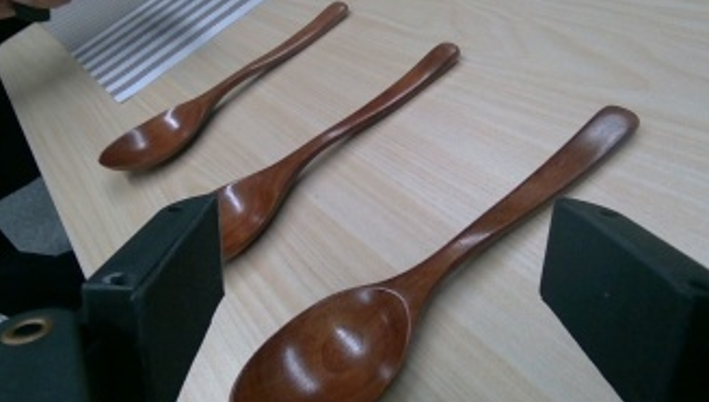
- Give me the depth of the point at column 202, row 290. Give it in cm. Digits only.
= 8.6
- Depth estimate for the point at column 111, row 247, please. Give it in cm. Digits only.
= 24.0
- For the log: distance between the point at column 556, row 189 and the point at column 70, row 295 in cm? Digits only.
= 33.3
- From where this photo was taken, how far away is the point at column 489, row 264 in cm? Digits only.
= 17.2
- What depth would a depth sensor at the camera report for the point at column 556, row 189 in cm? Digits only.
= 17.7
